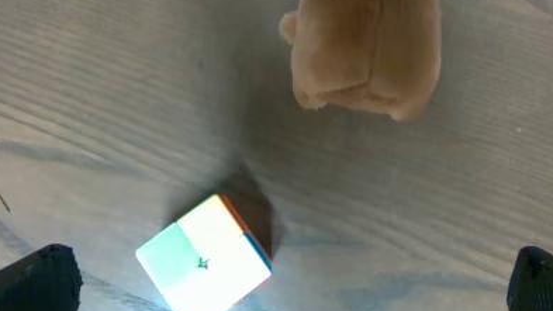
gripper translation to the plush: Right 37 mm, up 6 mm, forward 154 mm
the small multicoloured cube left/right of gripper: Left
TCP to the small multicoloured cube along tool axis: 98 mm
